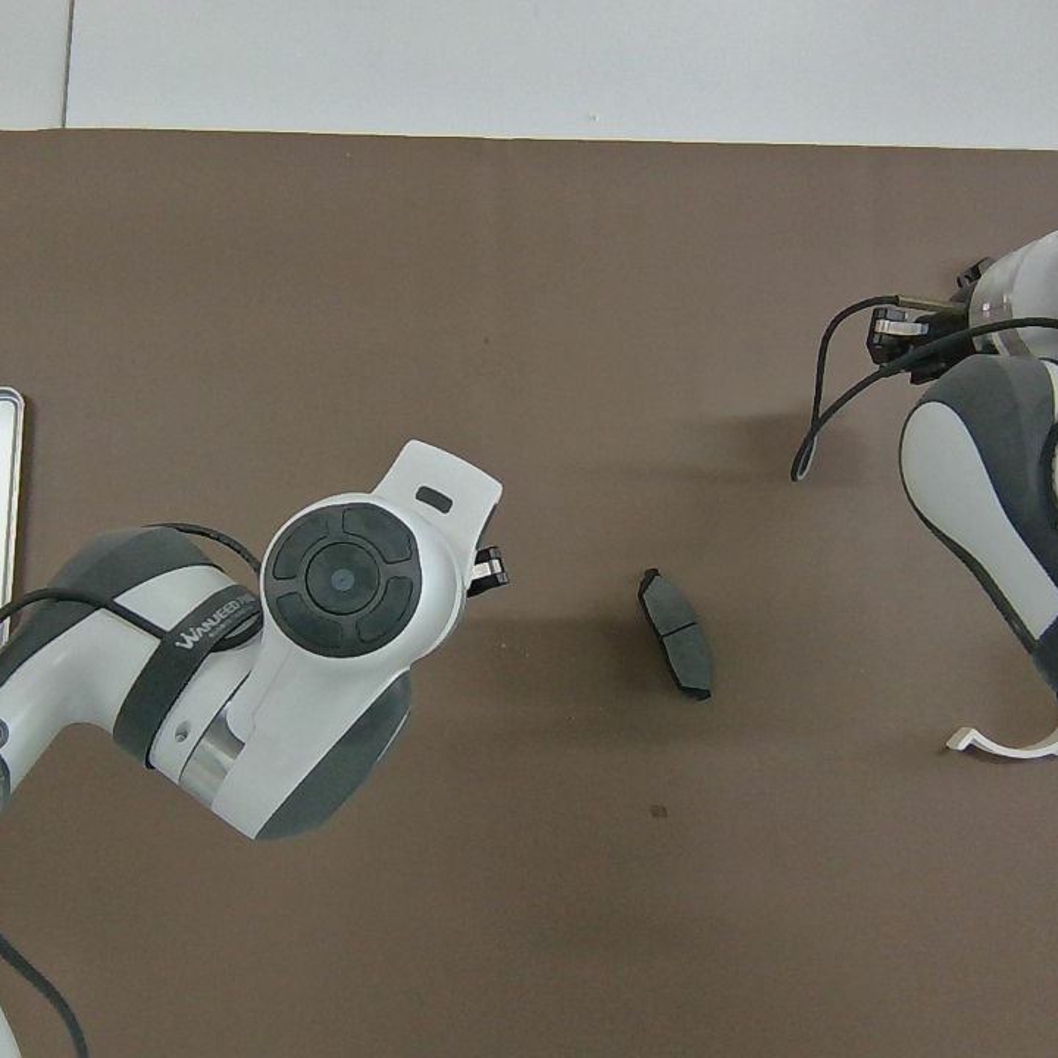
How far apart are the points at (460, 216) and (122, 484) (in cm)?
38.8
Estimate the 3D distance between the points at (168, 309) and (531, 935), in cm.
62.6
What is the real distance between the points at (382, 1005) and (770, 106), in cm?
86.7
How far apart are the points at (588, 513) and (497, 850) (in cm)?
29.8
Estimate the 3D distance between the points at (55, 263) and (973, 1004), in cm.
101.1
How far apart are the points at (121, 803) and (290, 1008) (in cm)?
22.0
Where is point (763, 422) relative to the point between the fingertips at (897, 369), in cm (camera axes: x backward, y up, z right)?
-8.0, -3.4, -8.6
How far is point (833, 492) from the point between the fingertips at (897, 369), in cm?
12.4
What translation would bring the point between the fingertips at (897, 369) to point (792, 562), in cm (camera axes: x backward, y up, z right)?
-6.9, -15.8, -6.3
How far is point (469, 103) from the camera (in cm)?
93.7
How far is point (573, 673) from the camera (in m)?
0.864
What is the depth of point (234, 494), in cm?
88.3
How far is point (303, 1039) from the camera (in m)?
0.821
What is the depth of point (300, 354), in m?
0.897
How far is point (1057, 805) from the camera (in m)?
0.854
